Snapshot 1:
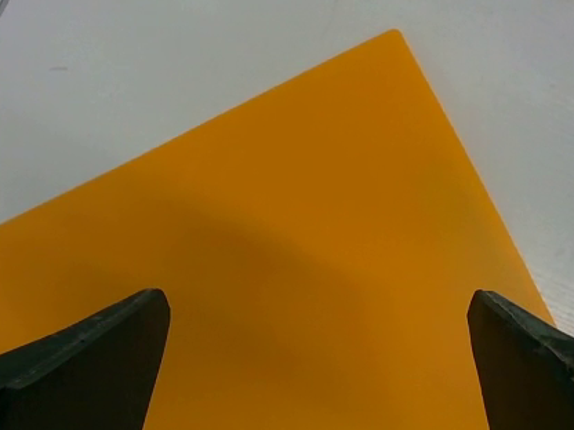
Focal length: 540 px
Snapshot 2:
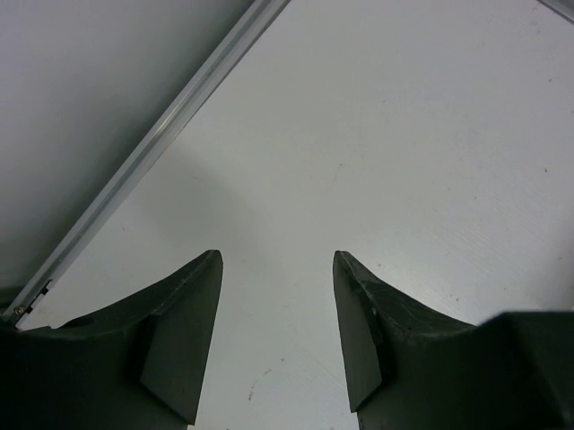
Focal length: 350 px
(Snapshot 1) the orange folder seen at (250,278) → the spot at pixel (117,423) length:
0.17 metres
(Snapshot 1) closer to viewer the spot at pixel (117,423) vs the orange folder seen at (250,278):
the spot at pixel (117,423)
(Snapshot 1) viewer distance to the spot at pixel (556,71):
0.29 metres
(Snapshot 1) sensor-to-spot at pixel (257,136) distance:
0.30 metres
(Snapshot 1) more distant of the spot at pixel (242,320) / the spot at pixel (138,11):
the spot at pixel (138,11)
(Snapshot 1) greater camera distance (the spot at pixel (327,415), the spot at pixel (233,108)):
the spot at pixel (233,108)
